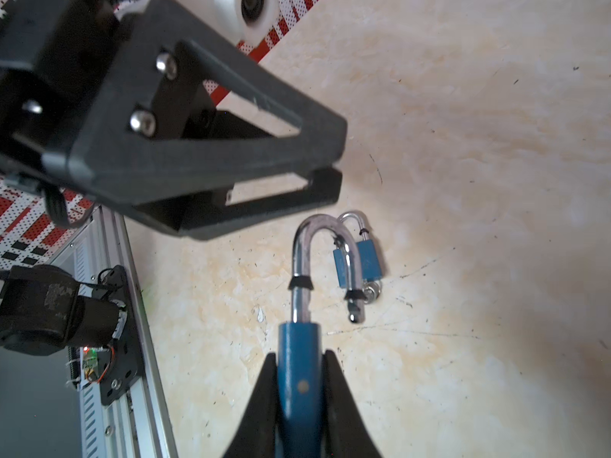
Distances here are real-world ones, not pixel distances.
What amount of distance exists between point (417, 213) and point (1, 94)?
0.960ft

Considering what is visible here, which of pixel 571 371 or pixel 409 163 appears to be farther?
pixel 409 163

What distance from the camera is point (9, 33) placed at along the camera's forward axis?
0.213 feet

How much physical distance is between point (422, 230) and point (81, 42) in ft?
0.906

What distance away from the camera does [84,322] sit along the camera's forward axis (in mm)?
328

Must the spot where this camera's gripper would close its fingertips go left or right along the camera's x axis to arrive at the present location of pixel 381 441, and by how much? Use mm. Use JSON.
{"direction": "right", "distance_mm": 67}

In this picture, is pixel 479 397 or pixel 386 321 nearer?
pixel 479 397

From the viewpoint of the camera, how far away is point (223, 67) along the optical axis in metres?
0.087

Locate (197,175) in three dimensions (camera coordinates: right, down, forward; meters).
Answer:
(-0.034, -0.016, 0.078)

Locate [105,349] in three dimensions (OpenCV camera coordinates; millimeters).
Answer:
(-293, 165, 366)

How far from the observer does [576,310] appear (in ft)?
0.664

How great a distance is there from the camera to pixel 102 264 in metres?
0.473

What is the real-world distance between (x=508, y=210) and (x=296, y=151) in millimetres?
249

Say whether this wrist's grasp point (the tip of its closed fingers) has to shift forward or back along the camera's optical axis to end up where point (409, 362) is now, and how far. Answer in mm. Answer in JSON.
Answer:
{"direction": "forward", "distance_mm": 135}

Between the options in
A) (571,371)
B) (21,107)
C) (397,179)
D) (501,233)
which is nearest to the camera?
(21,107)

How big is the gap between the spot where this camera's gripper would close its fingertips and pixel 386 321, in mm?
178

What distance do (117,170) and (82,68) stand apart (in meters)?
0.034

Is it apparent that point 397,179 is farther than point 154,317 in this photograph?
No

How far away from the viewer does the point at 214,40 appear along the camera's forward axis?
0.086 m

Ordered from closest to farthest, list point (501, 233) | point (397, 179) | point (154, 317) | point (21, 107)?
point (21, 107)
point (501, 233)
point (397, 179)
point (154, 317)

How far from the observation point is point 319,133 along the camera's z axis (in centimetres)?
8.7

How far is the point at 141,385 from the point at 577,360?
44.5cm

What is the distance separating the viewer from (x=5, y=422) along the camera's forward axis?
0.409m

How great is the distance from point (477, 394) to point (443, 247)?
11.3 centimetres

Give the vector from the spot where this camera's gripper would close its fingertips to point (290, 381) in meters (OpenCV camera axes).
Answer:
(0.001, -0.009, -0.024)

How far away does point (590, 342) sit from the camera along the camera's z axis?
0.634ft

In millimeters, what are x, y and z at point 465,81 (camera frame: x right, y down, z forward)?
(193, -168, 316)
